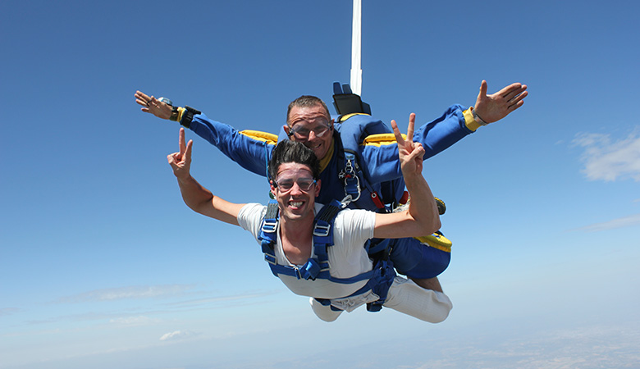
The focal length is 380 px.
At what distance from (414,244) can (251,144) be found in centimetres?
198

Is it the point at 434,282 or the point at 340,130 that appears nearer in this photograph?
the point at 340,130

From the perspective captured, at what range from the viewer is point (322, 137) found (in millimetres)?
3143

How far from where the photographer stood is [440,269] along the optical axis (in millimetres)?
4293

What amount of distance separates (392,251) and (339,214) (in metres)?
1.31

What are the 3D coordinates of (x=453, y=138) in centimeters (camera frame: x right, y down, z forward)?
(105, -36, 296)

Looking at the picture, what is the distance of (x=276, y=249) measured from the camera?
117 inches

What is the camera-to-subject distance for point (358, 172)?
316 cm

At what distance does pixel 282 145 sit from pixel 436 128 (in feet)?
4.07

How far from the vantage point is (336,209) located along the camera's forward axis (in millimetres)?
2811

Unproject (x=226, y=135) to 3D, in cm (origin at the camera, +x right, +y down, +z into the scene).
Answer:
(-95, -49, 380)

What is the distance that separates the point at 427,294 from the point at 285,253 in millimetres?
2059

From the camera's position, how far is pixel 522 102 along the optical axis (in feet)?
9.12

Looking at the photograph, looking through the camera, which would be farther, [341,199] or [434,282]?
[434,282]

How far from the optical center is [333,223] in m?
2.75

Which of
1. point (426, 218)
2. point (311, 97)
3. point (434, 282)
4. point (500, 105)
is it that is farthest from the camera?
point (434, 282)

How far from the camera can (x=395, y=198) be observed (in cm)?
381

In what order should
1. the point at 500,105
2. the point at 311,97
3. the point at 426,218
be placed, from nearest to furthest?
the point at 426,218, the point at 500,105, the point at 311,97

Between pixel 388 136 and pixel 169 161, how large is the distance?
1821mm

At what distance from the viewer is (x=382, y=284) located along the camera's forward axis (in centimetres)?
382

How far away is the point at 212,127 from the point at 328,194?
1.47m

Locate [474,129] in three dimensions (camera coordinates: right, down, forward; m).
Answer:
(1.20, -0.42, 2.92)
